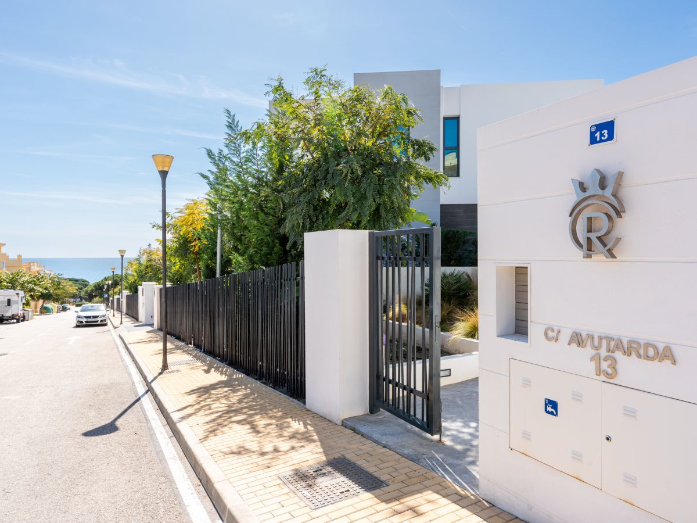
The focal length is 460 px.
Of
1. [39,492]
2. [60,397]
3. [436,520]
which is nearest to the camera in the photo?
[436,520]

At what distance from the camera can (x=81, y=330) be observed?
25.8 metres

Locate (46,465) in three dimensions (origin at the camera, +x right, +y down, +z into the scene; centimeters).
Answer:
(-359, 243, 556)

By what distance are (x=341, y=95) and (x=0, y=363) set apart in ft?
40.7

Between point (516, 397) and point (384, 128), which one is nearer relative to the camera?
point (516, 397)

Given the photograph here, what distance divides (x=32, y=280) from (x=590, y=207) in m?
62.9

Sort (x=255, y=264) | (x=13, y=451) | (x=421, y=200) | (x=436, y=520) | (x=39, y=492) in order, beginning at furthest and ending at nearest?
(x=421, y=200) → (x=255, y=264) → (x=13, y=451) → (x=39, y=492) → (x=436, y=520)

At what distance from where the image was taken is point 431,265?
5343 mm

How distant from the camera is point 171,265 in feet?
98.2

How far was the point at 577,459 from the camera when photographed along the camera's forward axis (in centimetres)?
340

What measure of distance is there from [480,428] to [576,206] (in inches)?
88.8

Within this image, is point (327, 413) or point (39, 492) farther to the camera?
point (327, 413)

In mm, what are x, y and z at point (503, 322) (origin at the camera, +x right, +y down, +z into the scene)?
(1392, 545, 4129)

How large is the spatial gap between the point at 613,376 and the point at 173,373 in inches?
370

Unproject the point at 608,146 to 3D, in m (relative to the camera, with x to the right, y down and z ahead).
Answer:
(1.82, -0.80, 3.20)

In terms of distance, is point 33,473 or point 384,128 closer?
point 33,473

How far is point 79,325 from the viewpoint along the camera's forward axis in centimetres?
2964

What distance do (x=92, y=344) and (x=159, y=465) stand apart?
585 inches

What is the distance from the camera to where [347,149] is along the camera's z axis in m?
11.1

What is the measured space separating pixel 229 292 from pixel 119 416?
4176mm

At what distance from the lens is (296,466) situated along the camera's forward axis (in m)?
5.00

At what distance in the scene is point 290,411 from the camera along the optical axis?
278 inches

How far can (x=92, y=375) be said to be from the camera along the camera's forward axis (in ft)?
37.2
